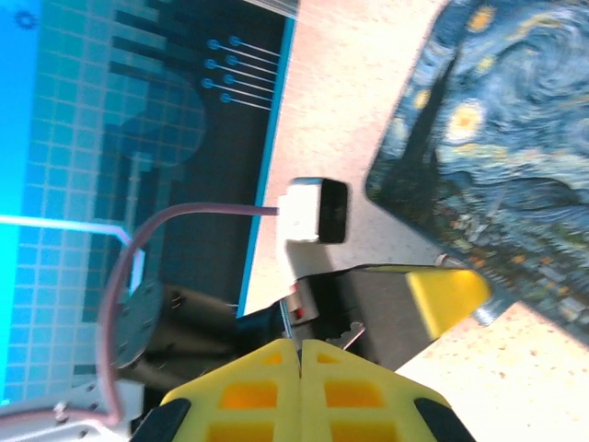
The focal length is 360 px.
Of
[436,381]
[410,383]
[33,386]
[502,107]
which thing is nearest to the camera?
[410,383]

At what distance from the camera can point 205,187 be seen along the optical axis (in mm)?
731

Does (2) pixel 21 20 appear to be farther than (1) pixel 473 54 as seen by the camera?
Yes

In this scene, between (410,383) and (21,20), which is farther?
(21,20)

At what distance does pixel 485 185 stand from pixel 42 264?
0.728 meters

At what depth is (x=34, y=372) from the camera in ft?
2.185

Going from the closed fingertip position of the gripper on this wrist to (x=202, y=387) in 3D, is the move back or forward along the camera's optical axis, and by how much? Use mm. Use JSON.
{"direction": "back", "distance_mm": 25}

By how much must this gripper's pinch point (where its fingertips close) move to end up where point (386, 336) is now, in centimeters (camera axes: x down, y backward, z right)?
(2.5, -9.7, 4.7)

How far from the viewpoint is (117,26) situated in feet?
2.043

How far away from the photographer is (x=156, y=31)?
0.648 meters

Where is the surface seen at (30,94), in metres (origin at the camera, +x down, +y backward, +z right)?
(-0.217, -0.593, -0.441)

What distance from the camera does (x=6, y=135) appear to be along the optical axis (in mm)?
590

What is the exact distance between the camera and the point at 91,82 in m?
0.623

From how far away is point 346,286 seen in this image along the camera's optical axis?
0.208 m

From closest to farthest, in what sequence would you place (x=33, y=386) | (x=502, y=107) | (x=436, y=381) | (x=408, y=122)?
(x=502, y=107)
(x=408, y=122)
(x=436, y=381)
(x=33, y=386)

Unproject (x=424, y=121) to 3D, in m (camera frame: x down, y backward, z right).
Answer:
(-0.059, -0.205, 0.073)

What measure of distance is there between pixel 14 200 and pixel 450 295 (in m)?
0.708

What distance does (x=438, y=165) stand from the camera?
18.8 cm

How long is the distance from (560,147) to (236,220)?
670 millimetres

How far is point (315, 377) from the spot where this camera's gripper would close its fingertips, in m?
0.023

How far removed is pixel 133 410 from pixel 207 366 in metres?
0.090

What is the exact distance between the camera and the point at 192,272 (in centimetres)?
75.0

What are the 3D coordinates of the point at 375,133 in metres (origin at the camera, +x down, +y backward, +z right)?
(-0.098, -0.390, 0.086)

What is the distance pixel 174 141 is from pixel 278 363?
684 mm

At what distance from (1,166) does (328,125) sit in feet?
1.788

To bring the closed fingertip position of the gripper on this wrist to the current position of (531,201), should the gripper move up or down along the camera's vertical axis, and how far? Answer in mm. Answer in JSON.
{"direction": "up", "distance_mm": 44}

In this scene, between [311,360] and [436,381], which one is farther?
[436,381]
